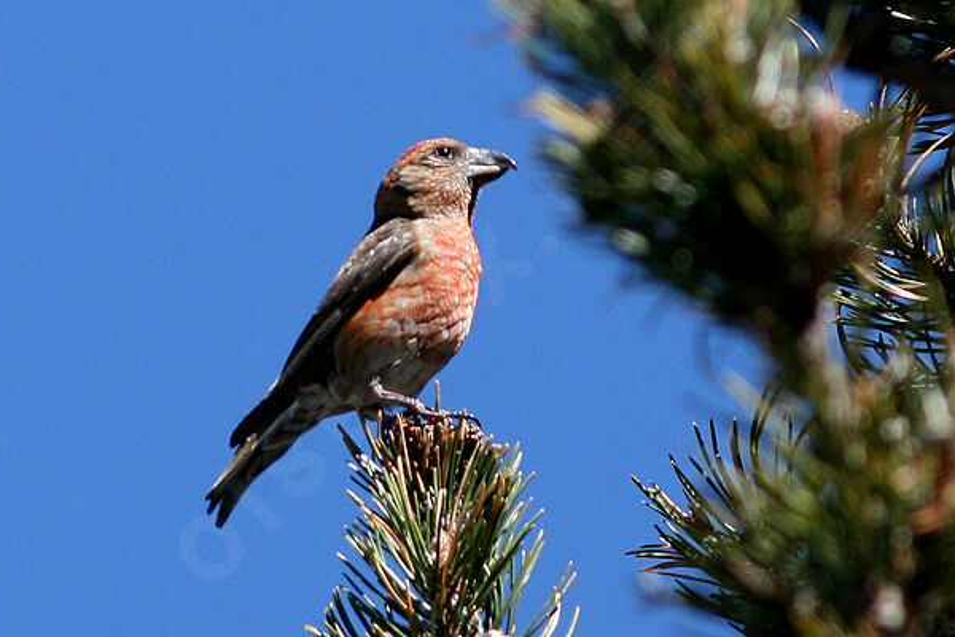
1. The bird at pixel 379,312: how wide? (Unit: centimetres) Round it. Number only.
5
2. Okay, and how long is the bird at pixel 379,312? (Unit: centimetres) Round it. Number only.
16
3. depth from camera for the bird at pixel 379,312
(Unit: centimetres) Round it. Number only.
65
